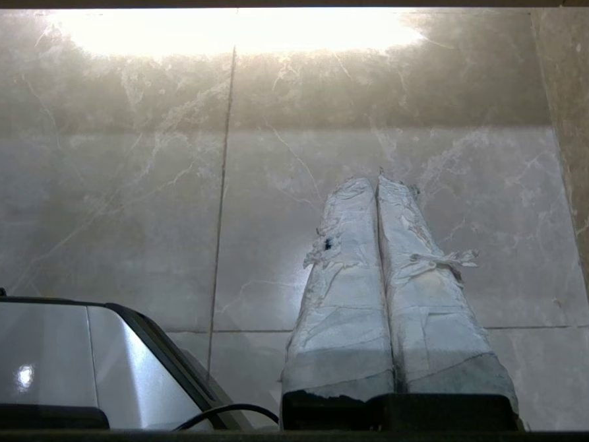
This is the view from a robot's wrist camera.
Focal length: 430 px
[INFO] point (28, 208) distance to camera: 719 mm
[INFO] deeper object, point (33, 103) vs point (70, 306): Point (33, 103)
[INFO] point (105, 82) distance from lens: 787 mm
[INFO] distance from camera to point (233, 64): 776 mm
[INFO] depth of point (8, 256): 696 mm
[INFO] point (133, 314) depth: 438 mm
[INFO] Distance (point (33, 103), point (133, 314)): 547 mm
